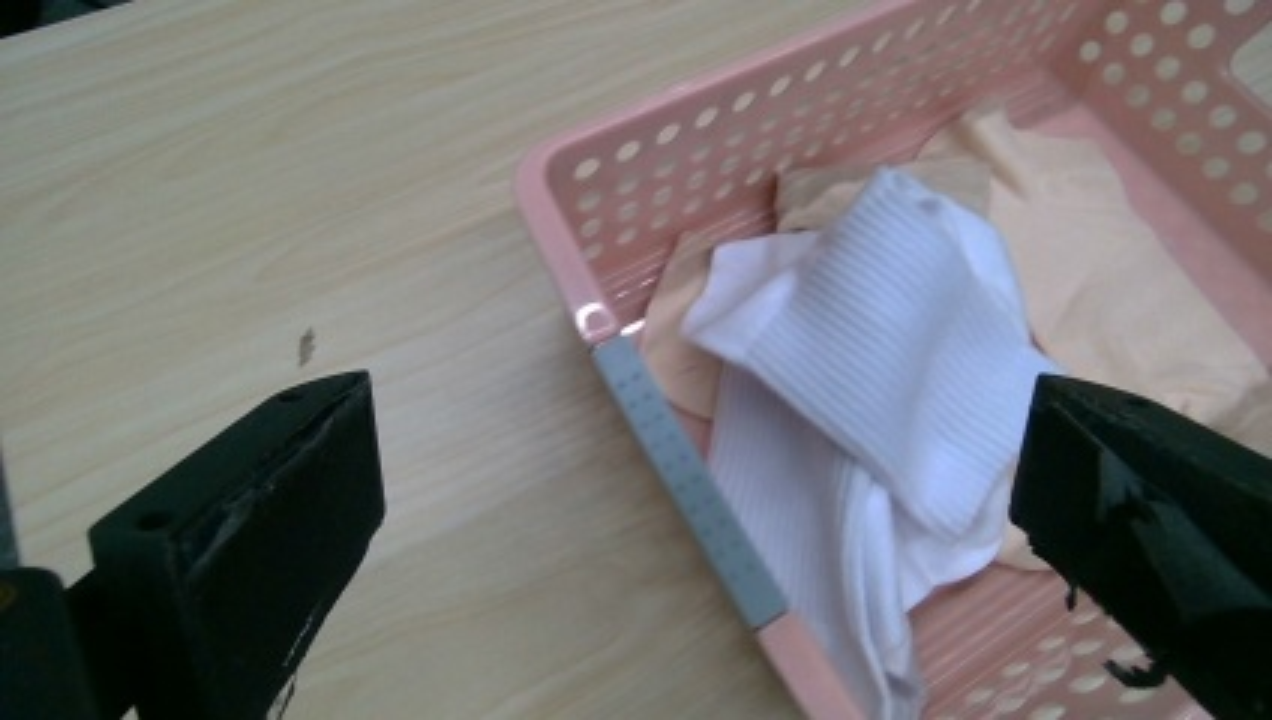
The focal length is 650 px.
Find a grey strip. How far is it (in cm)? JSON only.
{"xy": [652, 418], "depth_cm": 16.4}
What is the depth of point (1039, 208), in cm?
28.6
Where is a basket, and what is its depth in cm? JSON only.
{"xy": [1105, 73], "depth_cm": 29.9}
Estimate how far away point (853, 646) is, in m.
0.191
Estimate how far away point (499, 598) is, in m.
0.227
